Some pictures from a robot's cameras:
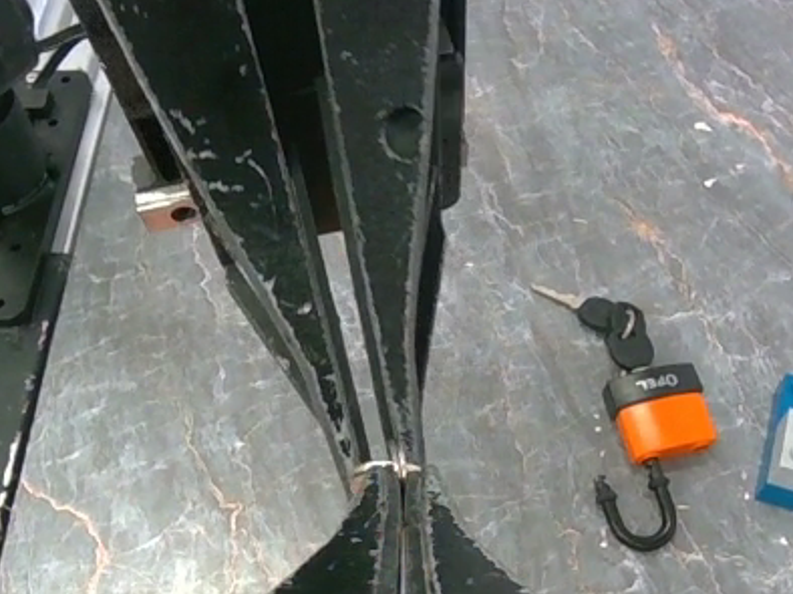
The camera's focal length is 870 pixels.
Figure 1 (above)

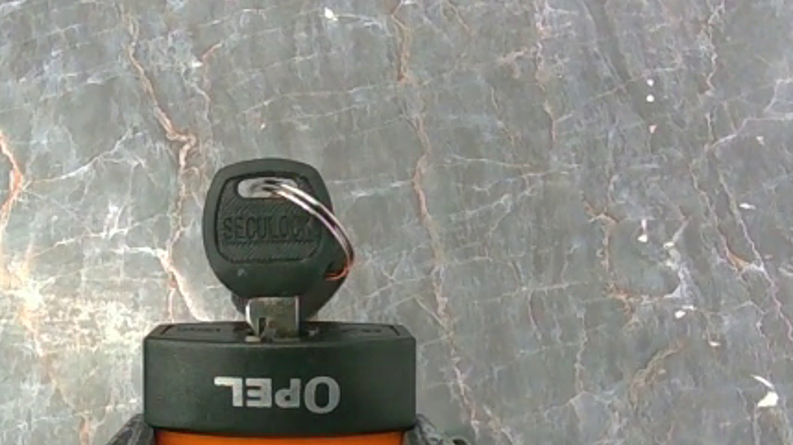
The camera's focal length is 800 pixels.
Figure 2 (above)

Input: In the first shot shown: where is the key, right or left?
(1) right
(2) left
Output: (1)
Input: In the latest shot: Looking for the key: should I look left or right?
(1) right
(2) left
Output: (2)
